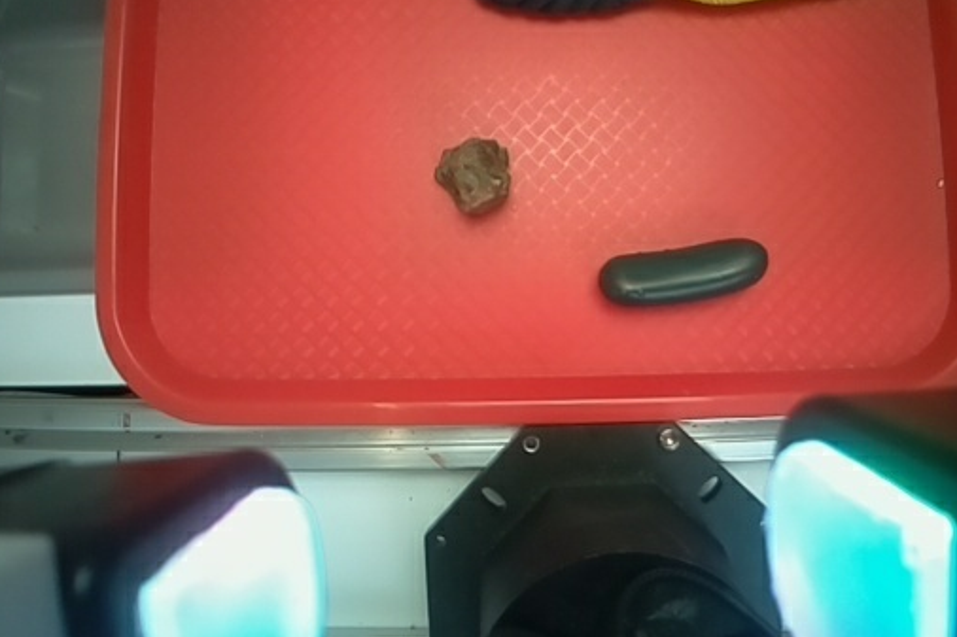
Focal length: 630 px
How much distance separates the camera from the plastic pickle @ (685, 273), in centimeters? 27.1 centimeters.
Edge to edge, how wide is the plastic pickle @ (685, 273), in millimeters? 24 millimeters.
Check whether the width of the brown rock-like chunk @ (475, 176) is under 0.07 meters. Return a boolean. True
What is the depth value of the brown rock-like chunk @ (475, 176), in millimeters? 265 millimeters.
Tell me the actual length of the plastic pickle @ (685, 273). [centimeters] 7.4 centimeters.
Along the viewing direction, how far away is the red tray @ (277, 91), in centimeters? 29.0 centimeters.
